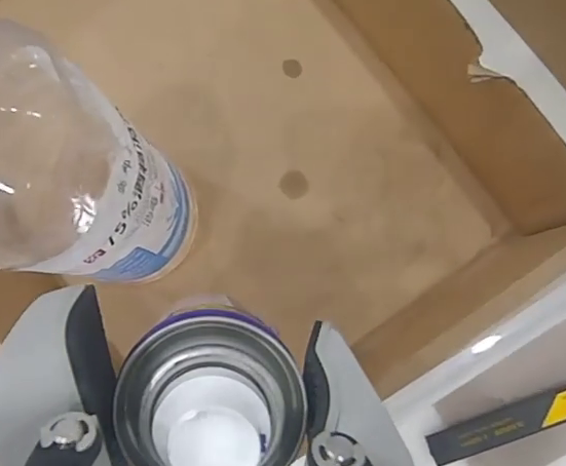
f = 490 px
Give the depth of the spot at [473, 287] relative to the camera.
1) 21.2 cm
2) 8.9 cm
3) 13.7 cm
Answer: 1) 21.2 cm
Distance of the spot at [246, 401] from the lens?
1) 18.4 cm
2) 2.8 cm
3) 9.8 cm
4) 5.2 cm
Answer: 3) 9.8 cm
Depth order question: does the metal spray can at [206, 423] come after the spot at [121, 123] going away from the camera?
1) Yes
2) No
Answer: 2) No
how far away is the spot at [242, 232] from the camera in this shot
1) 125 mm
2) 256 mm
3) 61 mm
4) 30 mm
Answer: 2) 256 mm
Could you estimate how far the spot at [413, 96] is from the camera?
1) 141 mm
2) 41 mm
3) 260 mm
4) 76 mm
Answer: 3) 260 mm
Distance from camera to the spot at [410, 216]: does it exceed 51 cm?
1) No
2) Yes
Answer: 1) No
